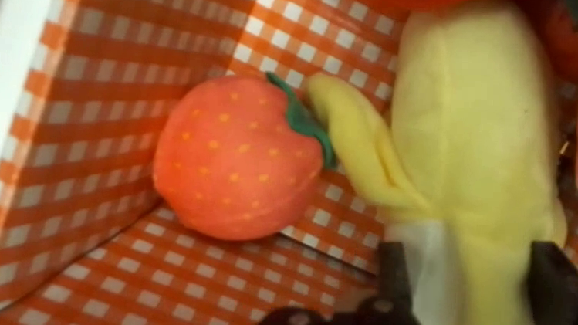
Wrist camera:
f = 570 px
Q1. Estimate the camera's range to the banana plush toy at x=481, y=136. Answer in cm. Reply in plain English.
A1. From the lens, the banana plush toy at x=481, y=136 is about 16.1 cm away.

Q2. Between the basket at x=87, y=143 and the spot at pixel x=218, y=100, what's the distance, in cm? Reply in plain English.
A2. The spot at pixel x=218, y=100 lies at a distance from the basket at x=87, y=143 of about 4.5 cm.

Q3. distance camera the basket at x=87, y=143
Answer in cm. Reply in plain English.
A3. In camera coordinates, the basket at x=87, y=143 has a depth of 14.6 cm.

